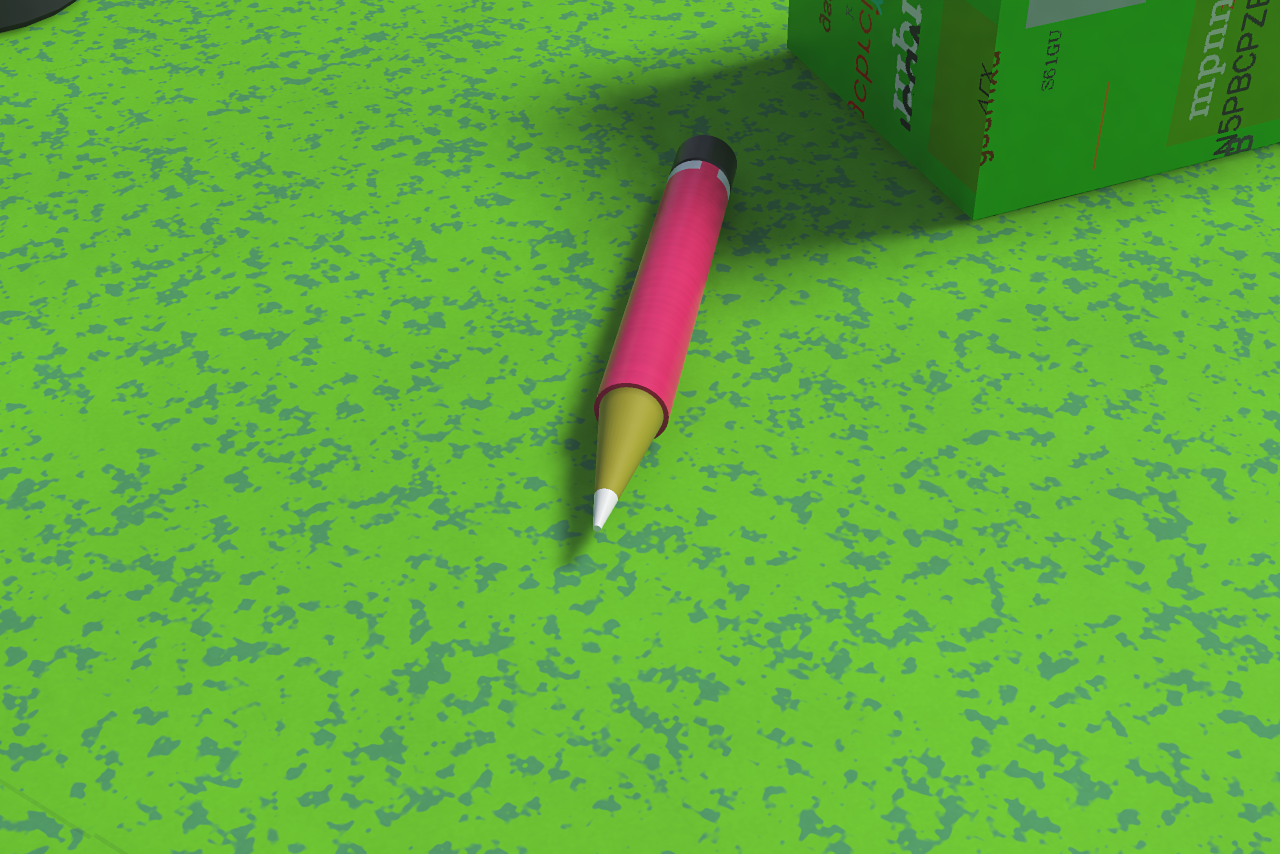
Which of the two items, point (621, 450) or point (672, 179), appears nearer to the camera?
point (621, 450)

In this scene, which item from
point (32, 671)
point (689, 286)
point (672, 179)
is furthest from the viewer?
point (672, 179)

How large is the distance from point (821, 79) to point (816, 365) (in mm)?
95

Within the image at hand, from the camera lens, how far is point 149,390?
10.63 inches

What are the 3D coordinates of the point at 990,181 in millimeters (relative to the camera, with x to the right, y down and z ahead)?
(62, -43, 300)

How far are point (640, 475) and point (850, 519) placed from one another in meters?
0.032

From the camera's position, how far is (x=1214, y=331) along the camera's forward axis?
278mm

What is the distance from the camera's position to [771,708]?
0.217 meters

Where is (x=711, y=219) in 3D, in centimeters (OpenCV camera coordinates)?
(1.2, -3.5, 29.0)

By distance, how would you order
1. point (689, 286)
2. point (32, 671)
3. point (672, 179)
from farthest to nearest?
1. point (672, 179)
2. point (689, 286)
3. point (32, 671)

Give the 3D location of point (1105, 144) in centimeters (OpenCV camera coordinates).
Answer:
(8.3, -5.1, 30.6)

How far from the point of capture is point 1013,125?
0.294m

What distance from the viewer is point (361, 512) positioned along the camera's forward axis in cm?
24.7

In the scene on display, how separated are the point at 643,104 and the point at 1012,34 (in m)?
0.084

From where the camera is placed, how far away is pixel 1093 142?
0.998 feet

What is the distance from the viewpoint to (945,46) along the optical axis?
0.975ft

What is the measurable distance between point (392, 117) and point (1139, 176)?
0.143 m

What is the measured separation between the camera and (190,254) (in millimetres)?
300

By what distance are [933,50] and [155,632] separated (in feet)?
0.546

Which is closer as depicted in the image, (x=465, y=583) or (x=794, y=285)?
(x=465, y=583)

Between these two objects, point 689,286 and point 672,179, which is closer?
point 689,286

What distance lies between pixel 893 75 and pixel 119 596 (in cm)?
16.9

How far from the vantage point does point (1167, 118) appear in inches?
12.13
